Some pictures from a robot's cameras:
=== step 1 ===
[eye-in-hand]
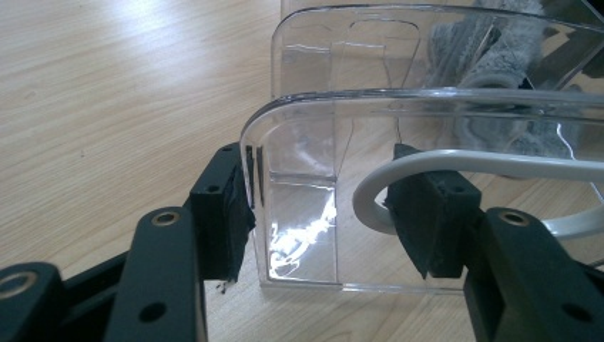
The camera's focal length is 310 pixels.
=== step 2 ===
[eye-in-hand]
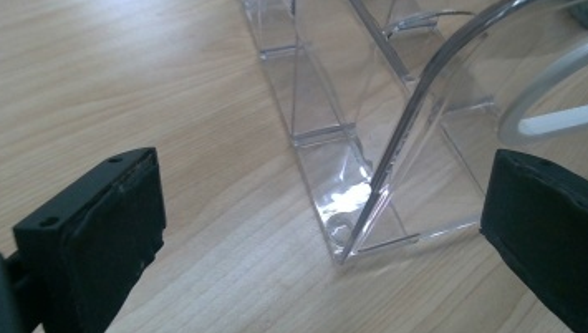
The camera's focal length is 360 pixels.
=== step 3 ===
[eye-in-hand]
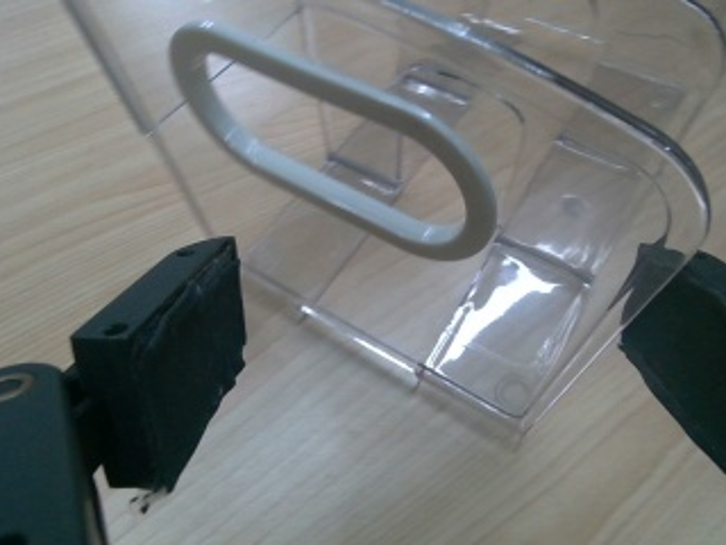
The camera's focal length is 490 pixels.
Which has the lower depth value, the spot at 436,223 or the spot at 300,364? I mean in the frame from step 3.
spot at 300,364

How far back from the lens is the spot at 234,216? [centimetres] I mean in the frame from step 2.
19.1

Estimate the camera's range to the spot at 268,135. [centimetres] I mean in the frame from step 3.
27.2

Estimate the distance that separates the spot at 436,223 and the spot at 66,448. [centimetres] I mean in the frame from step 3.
19.3

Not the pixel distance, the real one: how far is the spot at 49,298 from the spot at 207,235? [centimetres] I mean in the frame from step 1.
3.3

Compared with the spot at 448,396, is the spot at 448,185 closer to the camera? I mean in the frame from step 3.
no

